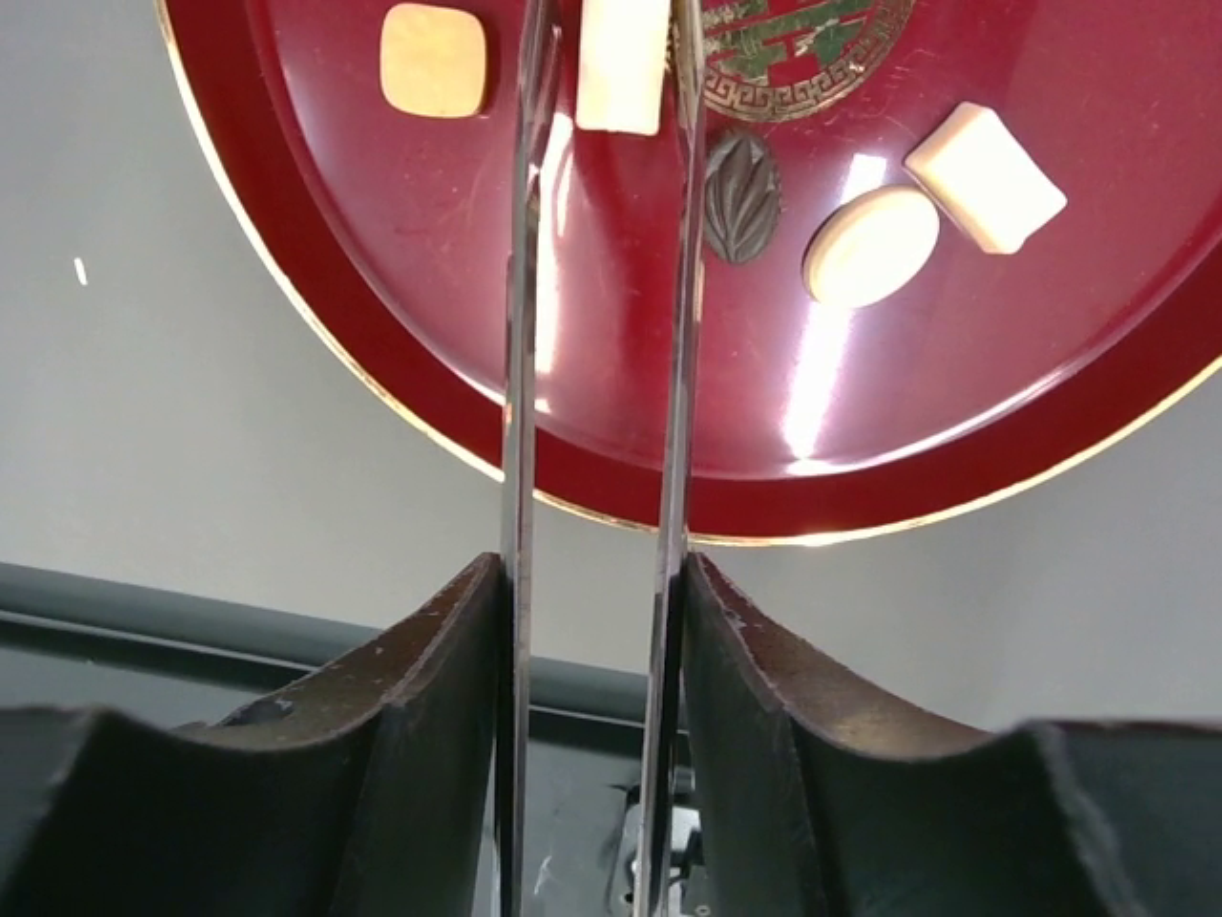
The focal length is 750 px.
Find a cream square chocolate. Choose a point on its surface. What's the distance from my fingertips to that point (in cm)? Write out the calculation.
Where the fingertips would meet: at (592, 566), depth ≈ 14.9 cm
Cream square chocolate: at (621, 65), depth ≈ 18.4 cm
Forward = object depth - fingertip depth = 18.4 - 14.9 = 3.5 cm
Right of the fingertips ≈ 0.6 cm
Down from the fingertips ≈ -11.9 cm
Straight-line distance = √(forward² + right² + down²) = √(3.5² + 0.6² + (-11.9)²) = 12.4 cm
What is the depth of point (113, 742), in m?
0.03
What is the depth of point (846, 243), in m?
0.20
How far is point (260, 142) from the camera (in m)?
0.20
